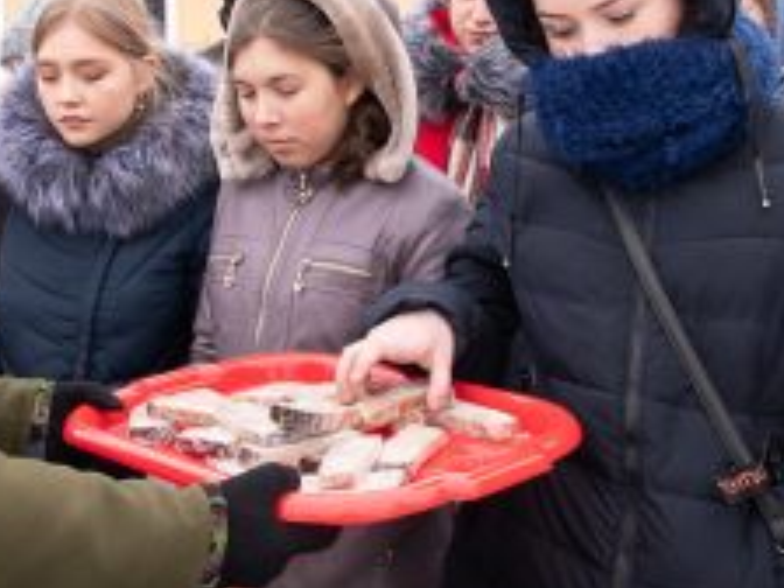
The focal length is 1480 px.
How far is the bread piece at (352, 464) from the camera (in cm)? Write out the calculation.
Edges: (320, 489), (375, 434)
Physical size ≈ 10.8 cm
Apparent size = sqrt((375 - 320)^2 + (489 - 434)^2) = 78 px
Depth = focal length * physical size / apparent size = 1480 * 10.8 / 78 = 204.9 cm
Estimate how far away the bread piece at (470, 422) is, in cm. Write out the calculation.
Edges: (435, 411), (516, 430)
Physical size ≈ 12.7 cm
Apparent size = sqrt((516 - 435)^2 + (430 - 411)^2) = 83 px
Depth = focal length * physical size / apparent size = 1480 * 12.7 / 83 = 226.5 cm
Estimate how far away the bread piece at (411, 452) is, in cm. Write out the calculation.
Edges: (378, 470), (429, 424)
Physical size ≈ 9.9 cm
Apparent size = sqrt((429 - 378)^2 + (470 - 424)^2) = 69 px
Depth = focal length * physical size / apparent size = 1480 * 9.9 / 69 = 212.3 cm
